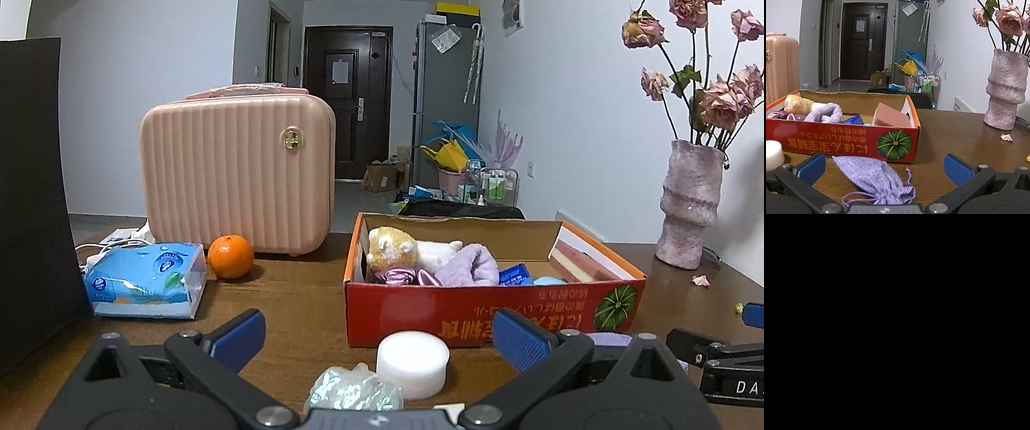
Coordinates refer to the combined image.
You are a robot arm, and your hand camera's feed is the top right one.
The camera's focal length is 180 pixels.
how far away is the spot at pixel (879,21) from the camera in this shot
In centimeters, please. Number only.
430.1
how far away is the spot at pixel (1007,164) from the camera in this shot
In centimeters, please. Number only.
32.3
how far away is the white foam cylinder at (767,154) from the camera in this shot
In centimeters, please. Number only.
23.7
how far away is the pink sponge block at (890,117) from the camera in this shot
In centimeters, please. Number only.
33.2
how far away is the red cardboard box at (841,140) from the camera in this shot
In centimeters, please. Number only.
29.2
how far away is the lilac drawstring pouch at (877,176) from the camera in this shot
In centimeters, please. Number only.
21.4
